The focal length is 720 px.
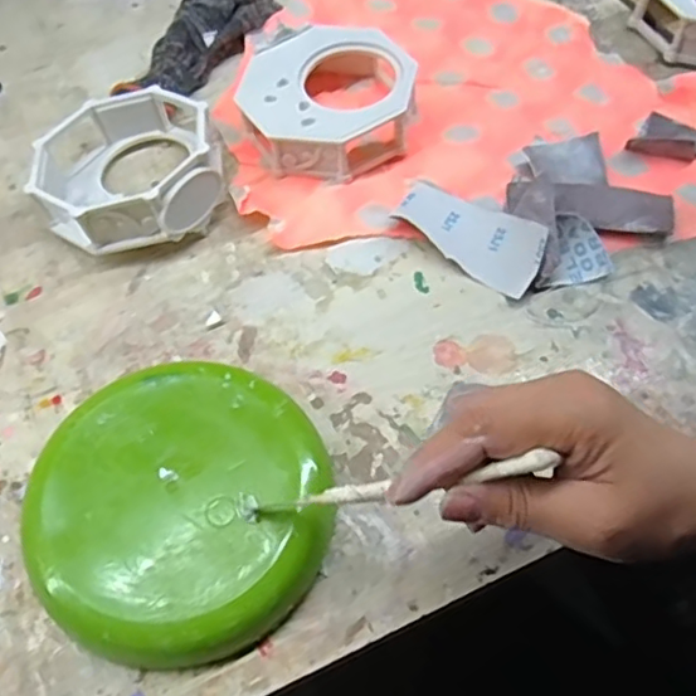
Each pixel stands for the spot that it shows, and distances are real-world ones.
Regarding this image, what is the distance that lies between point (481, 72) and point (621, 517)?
1.240 ft

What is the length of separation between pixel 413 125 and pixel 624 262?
173 millimetres

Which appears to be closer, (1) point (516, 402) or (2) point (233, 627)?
(1) point (516, 402)

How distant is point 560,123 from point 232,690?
0.401 m

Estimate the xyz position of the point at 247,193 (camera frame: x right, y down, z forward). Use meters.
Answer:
(-0.065, -0.099, 0.462)

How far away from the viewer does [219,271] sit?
44.7 cm

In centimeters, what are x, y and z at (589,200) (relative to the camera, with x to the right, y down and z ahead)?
(14.8, -9.0, 45.1)

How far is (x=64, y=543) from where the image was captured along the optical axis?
1.096 feet

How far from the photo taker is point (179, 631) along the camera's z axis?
1.031ft

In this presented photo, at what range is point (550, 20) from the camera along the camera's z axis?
557 mm

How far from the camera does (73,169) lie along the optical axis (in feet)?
1.624

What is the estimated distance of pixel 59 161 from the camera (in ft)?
1.645

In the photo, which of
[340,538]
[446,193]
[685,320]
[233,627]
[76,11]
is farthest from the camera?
[76,11]

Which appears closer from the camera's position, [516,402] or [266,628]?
[516,402]

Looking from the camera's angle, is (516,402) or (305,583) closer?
(516,402)

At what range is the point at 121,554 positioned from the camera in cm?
33.1

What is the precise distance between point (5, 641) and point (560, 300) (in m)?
0.345

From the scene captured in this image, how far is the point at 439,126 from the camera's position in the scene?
0.507 metres

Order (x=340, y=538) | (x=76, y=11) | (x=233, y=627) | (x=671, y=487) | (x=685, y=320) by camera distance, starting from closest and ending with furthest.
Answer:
(x=671, y=487), (x=233, y=627), (x=340, y=538), (x=685, y=320), (x=76, y=11)

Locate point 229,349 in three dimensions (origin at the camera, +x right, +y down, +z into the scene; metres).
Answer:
(-0.069, 0.001, 0.418)

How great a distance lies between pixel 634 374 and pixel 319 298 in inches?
7.22

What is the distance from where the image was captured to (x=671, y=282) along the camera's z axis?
0.435 metres

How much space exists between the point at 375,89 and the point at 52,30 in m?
0.277
